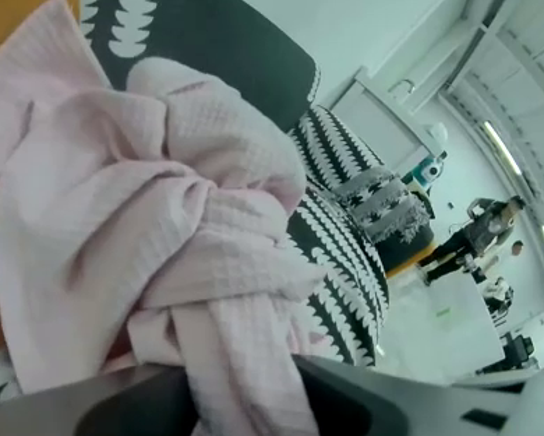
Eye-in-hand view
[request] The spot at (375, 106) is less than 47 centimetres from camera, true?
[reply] No.
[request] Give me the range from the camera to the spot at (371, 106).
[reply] 83.5 centimetres.
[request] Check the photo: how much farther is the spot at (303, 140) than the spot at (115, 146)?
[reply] 50.4 centimetres.
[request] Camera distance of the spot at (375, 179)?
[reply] 54.8 centimetres.
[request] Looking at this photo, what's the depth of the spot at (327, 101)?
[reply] 85.0 centimetres.
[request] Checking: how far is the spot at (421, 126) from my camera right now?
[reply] 75.6 centimetres.
